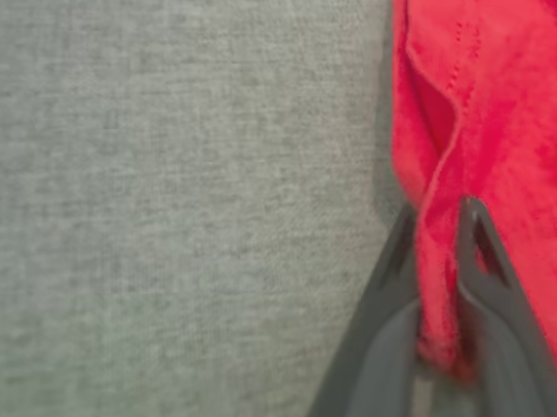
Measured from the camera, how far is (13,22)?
12.1cm

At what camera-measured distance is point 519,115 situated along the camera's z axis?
0.104m

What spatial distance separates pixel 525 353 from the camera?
61 mm

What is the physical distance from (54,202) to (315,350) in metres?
0.052

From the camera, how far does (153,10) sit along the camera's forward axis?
12.4 cm

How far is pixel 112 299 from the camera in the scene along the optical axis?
9.1 cm

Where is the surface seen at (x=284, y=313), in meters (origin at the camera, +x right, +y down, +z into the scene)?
(0.001, 0.018, 0.090)

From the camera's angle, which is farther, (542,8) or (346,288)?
(542,8)

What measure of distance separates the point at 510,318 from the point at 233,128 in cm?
6.7

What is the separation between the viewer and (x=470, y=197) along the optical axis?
0.293 feet

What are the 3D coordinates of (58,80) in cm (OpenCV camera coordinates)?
(-4.2, -2.6, 11.3)

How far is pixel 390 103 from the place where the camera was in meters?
0.112

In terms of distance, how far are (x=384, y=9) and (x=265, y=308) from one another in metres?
0.085

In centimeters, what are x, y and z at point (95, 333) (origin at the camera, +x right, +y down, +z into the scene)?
(-2.7, 1.9, 8.9)

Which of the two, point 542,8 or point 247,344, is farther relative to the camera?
point 542,8

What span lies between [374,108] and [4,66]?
7.4 centimetres

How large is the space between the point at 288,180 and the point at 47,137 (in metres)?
0.044

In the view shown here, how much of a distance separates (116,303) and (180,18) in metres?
0.067

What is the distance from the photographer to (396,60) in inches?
4.39

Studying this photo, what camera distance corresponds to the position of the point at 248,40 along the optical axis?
120 mm

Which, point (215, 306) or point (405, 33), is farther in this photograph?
point (405, 33)
